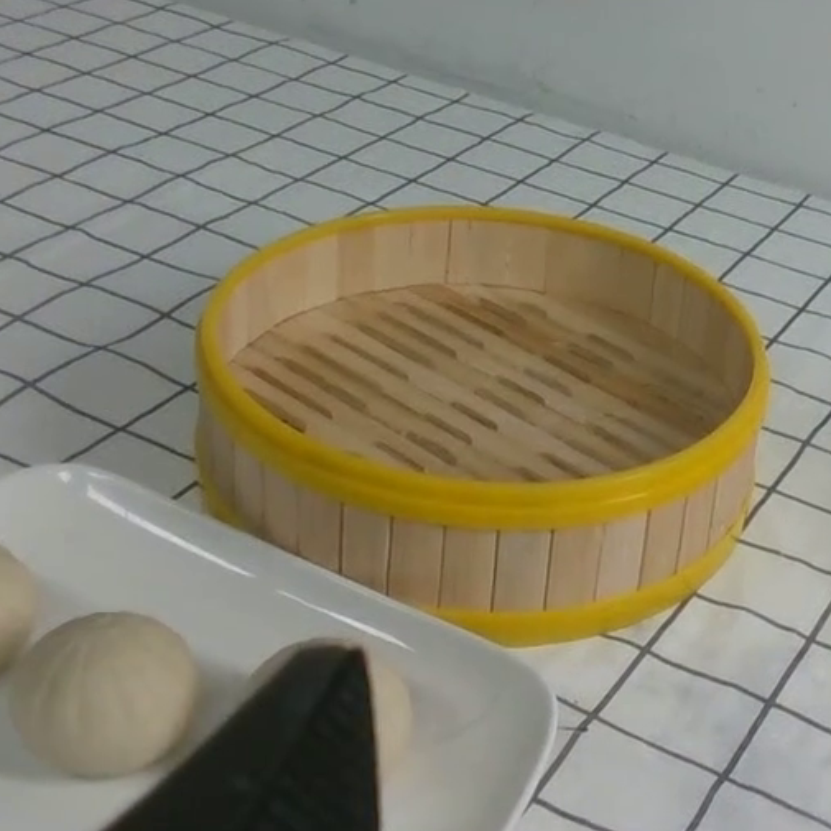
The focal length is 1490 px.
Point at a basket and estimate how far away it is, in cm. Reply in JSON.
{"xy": [484, 374], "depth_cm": 62.6}
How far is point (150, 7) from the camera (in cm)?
102.6
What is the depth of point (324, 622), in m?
0.51
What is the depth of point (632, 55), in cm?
90.1
